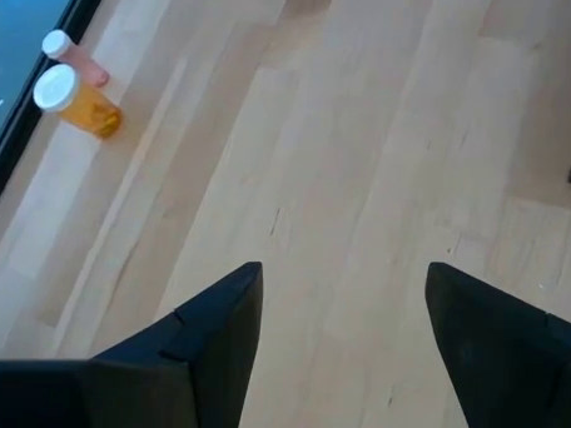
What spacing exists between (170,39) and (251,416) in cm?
37.6

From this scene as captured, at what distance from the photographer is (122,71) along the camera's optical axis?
17.60 inches

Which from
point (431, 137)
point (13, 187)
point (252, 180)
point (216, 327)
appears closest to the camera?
point (216, 327)

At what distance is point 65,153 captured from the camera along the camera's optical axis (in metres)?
0.437

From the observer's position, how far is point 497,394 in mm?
71

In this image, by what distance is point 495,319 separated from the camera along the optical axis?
7.3 cm

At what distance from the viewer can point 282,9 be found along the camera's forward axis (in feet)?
1.319

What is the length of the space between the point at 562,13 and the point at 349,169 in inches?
8.24

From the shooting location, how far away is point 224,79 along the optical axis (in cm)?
39.8

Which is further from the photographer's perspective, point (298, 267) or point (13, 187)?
point (13, 187)

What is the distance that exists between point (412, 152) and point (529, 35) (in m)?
0.133

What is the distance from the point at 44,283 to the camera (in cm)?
39.4

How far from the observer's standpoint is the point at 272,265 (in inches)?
12.79

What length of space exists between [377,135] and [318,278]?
4.94 inches

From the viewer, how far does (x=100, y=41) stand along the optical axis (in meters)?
0.473

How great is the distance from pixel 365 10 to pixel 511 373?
37.3 centimetres

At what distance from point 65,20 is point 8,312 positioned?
32.6 cm

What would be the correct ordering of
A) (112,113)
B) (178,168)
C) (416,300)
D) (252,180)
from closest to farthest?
1. (416,300)
2. (252,180)
3. (178,168)
4. (112,113)

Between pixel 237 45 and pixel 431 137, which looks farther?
pixel 237 45

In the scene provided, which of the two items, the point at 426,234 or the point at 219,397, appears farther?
the point at 426,234

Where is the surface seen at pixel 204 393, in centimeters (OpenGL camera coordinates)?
(-1.3, -3.0, -6.7)

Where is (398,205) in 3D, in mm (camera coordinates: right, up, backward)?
(87, 6, -306)

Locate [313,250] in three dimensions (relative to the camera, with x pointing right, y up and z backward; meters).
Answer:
(0.022, -0.029, -0.317)
